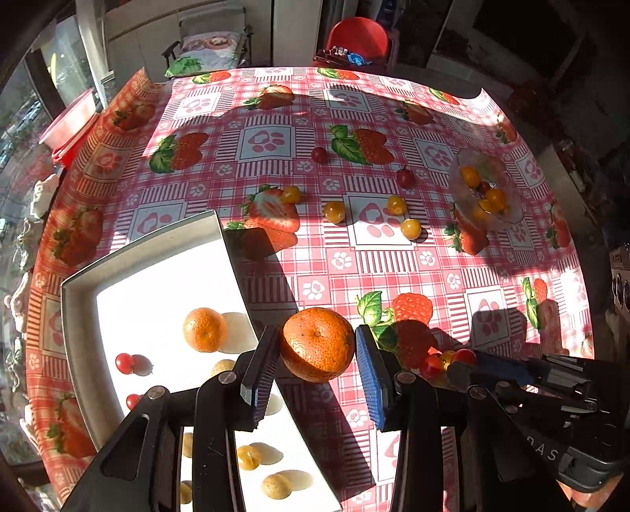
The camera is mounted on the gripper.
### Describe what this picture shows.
A black gripper holds an orange citrus fruit above a table with a red and white patterned cloth, where small red and yellow fruits lie around and inside a white box.

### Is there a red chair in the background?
Yes, near the top.

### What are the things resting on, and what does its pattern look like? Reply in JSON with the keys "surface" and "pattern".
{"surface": "table covered with a cloth", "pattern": "red and white checks with strawberries and paw prints"}

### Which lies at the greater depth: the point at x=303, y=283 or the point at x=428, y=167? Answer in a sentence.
Of the two, the point at x=303, y=283 and the point at x=428, y=167, the farther is the point at x=428, y=167.

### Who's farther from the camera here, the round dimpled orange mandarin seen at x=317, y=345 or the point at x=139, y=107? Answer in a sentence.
Ranking the round dimpled orange mandarin seen at x=317, y=345 and the point at x=139, y=107 by depth, the farther comes out as the point at x=139, y=107.

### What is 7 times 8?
56

